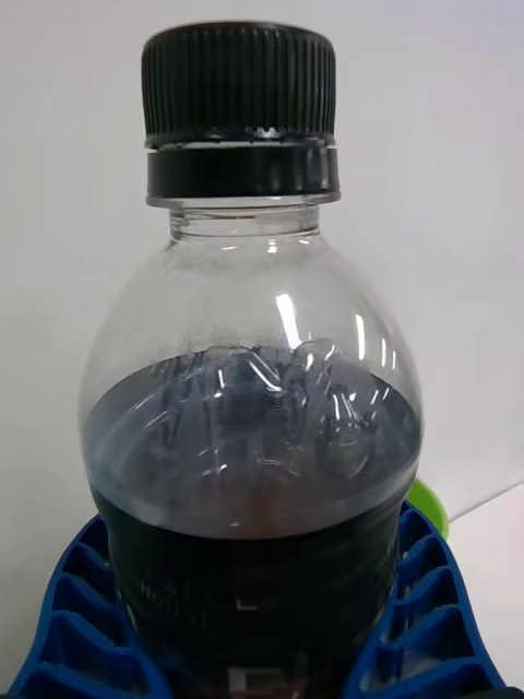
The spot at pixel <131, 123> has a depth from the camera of 25.0 cm.
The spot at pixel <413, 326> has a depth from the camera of 44.8 cm.
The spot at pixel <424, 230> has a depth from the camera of 41.1 cm.
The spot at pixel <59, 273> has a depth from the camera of 25.4 cm.
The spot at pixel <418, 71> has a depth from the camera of 34.6 cm.
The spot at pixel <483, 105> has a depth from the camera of 39.7 cm.
